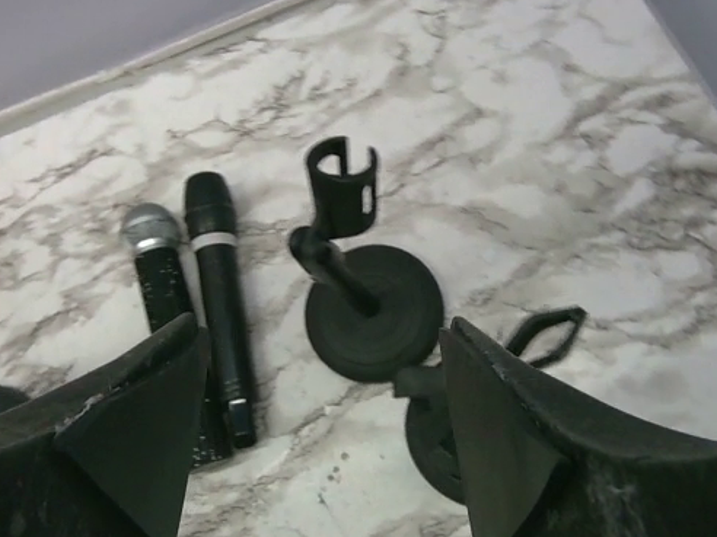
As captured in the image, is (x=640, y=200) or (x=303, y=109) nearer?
(x=640, y=200)

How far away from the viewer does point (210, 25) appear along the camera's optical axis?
0.60 m

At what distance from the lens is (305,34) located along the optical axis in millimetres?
575

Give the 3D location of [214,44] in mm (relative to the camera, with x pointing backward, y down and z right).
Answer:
(-595, -238, -153)

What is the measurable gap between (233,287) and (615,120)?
0.35 metres

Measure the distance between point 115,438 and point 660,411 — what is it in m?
0.41

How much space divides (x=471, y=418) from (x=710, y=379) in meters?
0.37

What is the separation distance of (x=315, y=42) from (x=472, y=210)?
244 millimetres

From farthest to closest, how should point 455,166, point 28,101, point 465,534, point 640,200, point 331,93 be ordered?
point 28,101
point 331,93
point 455,166
point 640,200
point 465,534

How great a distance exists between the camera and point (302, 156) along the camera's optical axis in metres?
0.53

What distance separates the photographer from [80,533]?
3.11 inches

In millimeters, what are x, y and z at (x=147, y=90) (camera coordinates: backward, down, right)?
(-594, -189, -223)

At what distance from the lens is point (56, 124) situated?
60.6 cm

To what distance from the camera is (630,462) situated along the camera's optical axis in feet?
0.17

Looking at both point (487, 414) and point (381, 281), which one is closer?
point (487, 414)

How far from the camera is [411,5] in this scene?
560mm

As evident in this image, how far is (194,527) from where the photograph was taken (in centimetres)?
44.2

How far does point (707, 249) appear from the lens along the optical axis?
432 millimetres

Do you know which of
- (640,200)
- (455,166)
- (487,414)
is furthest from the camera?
(455,166)

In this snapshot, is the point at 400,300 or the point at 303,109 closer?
the point at 400,300

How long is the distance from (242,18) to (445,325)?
0.39 m

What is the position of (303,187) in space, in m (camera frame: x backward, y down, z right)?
(-0.518, -0.074, -0.050)

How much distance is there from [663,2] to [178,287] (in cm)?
50.4
